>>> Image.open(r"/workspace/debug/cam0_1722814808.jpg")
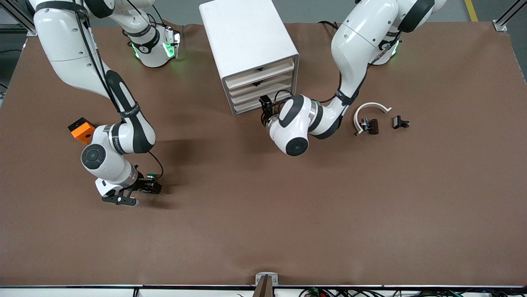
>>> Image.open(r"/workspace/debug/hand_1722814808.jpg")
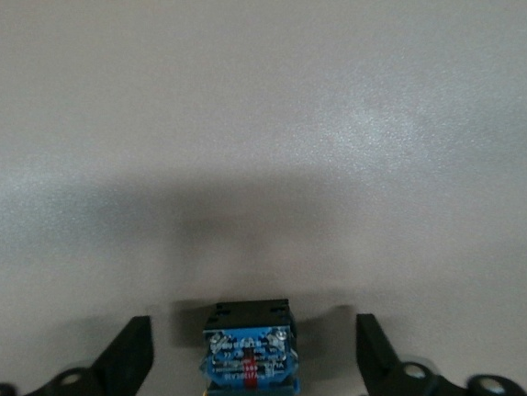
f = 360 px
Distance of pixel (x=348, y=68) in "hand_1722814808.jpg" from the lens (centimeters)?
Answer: Along the camera's viewing axis, pixel (x=348, y=68) in "hand_1722814808.jpg" is 14.5 cm out.
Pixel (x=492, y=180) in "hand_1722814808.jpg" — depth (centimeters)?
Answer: Looking through the camera, pixel (x=492, y=180) in "hand_1722814808.jpg" is about 14.5 cm away.
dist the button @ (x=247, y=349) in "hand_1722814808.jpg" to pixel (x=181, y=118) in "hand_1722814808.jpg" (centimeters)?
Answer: The straight-line distance between the button @ (x=247, y=349) in "hand_1722814808.jpg" and pixel (x=181, y=118) in "hand_1722814808.jpg" is 9.6 cm.
